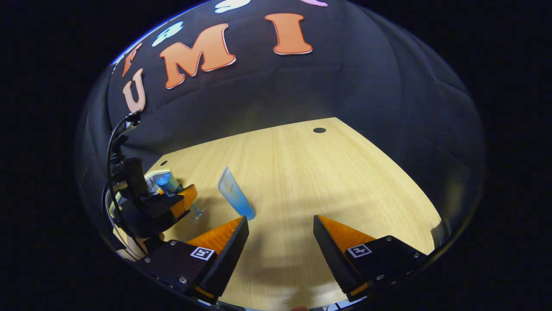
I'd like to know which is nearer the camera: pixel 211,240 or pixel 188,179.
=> I'd say pixel 211,240.
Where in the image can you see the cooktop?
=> I can't tell, because I don't see any cooktop.
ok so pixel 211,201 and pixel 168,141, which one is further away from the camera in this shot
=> Looks like pixel 168,141.
